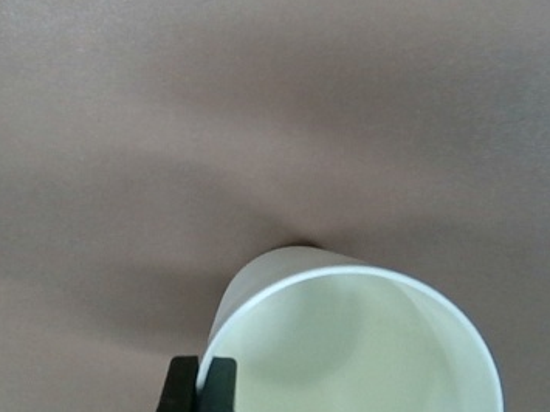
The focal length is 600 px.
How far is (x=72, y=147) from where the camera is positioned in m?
0.214

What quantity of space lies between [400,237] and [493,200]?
36mm

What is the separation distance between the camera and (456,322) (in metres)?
0.163

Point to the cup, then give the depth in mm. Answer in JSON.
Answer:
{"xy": [358, 389], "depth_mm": 217}

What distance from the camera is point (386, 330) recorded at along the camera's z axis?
21.6cm

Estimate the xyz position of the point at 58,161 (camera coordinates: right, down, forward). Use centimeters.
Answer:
(-7.9, -1.6, 21.5)

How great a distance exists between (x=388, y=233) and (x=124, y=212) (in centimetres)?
9.8

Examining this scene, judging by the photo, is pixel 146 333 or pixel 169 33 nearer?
pixel 169 33

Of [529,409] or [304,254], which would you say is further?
[529,409]

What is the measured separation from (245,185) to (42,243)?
3.16 inches

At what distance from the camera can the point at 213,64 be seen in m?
0.208

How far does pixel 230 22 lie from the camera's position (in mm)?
204

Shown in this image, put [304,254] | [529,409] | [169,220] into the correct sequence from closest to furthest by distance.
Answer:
[304,254], [169,220], [529,409]

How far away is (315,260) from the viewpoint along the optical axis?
0.178 meters

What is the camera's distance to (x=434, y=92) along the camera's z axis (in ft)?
0.701

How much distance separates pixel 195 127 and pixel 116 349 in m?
0.094

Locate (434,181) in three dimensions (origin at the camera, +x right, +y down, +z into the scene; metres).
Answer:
(0.058, -0.009, 0.222)

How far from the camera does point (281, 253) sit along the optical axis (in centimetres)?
21.1
